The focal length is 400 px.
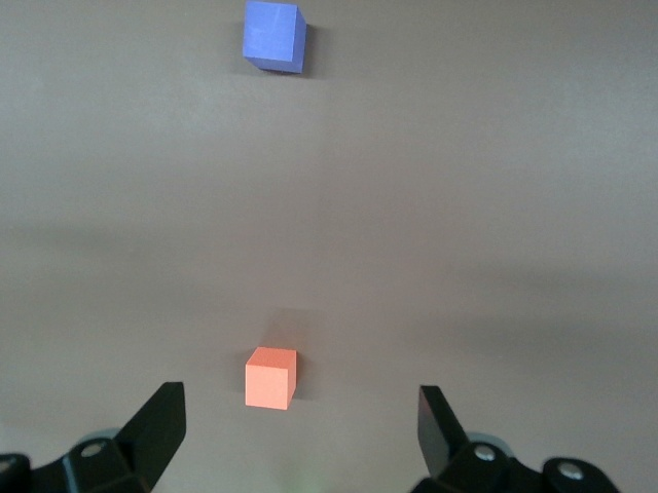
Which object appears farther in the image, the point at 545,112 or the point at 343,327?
the point at 343,327

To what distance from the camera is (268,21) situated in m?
0.45

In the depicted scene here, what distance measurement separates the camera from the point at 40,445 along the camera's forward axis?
68.3 centimetres

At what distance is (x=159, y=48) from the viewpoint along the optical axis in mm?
525

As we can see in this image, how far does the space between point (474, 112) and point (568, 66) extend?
0.12m

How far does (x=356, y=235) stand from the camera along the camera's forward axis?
1.801 feet

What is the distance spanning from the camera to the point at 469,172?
0.52 metres

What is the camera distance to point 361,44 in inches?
19.60

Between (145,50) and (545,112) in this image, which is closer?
(545,112)

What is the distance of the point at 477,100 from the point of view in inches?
19.56

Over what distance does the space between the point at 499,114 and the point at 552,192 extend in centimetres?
12.2

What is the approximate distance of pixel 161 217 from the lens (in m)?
0.57

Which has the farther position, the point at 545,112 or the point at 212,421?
the point at 212,421

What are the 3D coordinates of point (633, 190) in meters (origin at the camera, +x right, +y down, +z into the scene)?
(0.383, -0.073, 0.499)

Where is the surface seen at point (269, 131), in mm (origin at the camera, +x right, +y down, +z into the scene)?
(-83, -156, 532)

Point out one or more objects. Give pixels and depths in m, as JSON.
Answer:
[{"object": "purple block", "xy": [273, 36], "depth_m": 0.450}, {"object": "orange block", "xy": [271, 378], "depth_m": 0.546}]

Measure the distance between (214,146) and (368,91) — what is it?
0.721 feet

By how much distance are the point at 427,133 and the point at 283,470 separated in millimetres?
564
